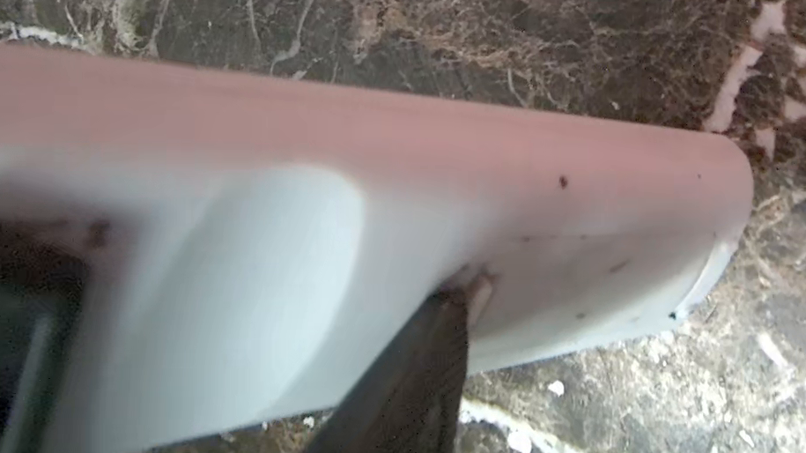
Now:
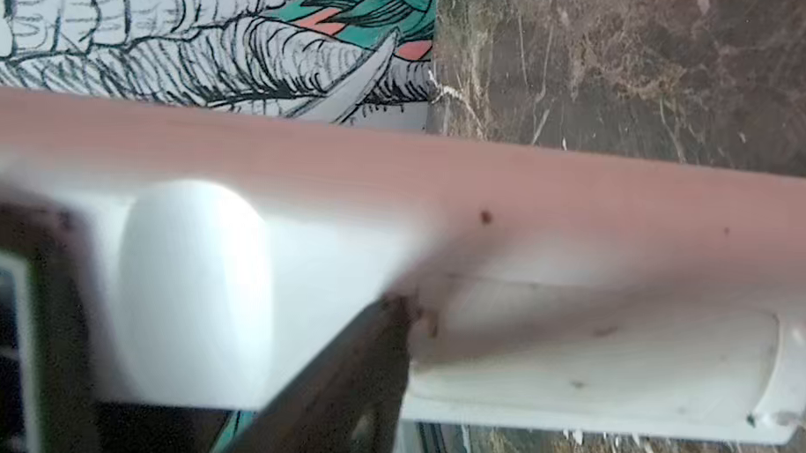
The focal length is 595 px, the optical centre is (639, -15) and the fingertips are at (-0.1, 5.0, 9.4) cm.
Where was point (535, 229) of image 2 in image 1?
[595, 189]
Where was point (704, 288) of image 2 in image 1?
[681, 227]
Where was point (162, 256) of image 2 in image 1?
[218, 262]
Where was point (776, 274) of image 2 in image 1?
[722, 205]
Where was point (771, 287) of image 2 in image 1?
[717, 215]
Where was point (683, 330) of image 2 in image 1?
[661, 262]
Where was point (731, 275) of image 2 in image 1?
[699, 209]
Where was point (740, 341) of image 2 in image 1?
[692, 257]
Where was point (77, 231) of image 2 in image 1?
[113, 245]
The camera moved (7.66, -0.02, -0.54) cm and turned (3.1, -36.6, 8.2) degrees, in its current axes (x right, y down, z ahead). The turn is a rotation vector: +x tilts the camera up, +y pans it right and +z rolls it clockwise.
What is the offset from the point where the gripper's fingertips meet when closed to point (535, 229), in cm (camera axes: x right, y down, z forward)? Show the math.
Same point in image 1: (595, 189)
Lens distortion: small
Corrected for the turn = (595, 189) rotated by (-3.1, 36.6, -8.2) degrees = (1063, 246)
Disparity in x = 1063 - 535 = 528 px
Pixels from centre = 1063 - 639 = 424 px
Depth = (focal length × move right - pixels from centre × move ahead) / disparity = (595 × 7.66 - 424 × (-0.54)) / 528 = (4557.7 - (-228.96)) / 528 = 4786.66 / 528 = 9.1 cm
Right of the camera ≈ -1.6 cm
Down from the camera ≈ 3.5 cm
From the fingertips = (right, down, depth) - fingertips = (-1.6, 3.5, 9.1) - (-0.1, 5.0, 9.4) = (-1.5, -1.5, -0.3) cm
Between the fingers? maybe
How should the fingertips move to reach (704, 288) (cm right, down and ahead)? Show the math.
Same point in image 1: (681, 227)
Lens distortion: small
Corrected for the turn = (681, 227) rotated by (-3.1, 36.6, -8.2) degrees = (1217, 313)
Disparity in x = 1217 - 704 = 513 px
Pixels from centre = 1217 - 639 = 578 px
Depth = (focal length × move right - pixels from centre × move ahead) / disparity = (595 × 7.66 - 578 × (-0.54)) / 513 = (4557.7 - (-312.12)) / 513 = 4869.82 / 513 = 9.5 cm
Right of the camera ≈ 1.0 cm
Down from the camera ≈ 4.5 cm
From the fingertips = (right, down, depth) - fingertips = (1.0, 4.5, 9.5) - (-0.1, 5.0, 9.4) = (1.1, -0.5, 0.1) cm
Between the fingers? yes
